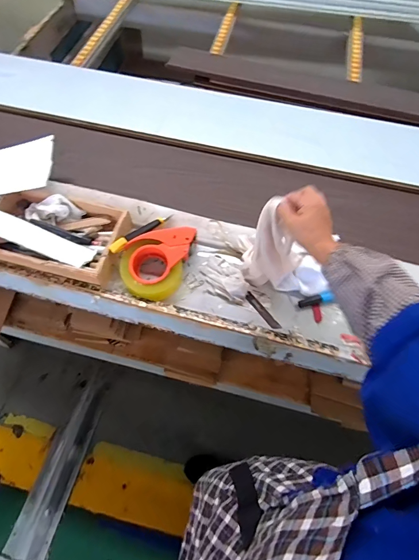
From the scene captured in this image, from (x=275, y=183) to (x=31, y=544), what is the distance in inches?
50.14

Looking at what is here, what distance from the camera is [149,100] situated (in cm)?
95.7

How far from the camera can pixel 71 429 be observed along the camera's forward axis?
4.251 ft

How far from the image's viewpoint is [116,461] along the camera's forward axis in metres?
1.256

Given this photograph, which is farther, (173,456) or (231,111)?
(173,456)

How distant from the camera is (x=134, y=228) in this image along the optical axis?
0.758 meters

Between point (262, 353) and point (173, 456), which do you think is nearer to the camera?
point (262, 353)

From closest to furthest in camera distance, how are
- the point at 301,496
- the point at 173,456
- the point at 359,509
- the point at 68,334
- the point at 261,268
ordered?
1. the point at 359,509
2. the point at 301,496
3. the point at 261,268
4. the point at 68,334
5. the point at 173,456

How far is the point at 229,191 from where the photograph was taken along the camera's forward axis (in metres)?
0.858

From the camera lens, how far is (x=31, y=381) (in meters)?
1.346

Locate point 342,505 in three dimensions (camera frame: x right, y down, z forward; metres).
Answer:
(0.104, 0.176, 0.293)

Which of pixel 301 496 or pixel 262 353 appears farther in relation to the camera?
pixel 262 353

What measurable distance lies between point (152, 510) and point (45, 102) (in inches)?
51.19

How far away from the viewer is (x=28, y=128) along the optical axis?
2.836 ft

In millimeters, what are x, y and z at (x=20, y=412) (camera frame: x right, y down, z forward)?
(-695, 482, 1299)

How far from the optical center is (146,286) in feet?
2.182

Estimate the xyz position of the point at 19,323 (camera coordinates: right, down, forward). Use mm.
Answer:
(-650, 145, 1185)

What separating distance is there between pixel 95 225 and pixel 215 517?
22.39 inches

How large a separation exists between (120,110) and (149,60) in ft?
5.021

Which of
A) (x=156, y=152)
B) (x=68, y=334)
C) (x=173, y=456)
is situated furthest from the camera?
(x=173, y=456)

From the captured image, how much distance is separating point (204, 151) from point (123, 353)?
0.699 metres

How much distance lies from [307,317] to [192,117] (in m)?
0.654

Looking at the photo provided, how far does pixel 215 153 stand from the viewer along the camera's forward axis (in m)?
0.854
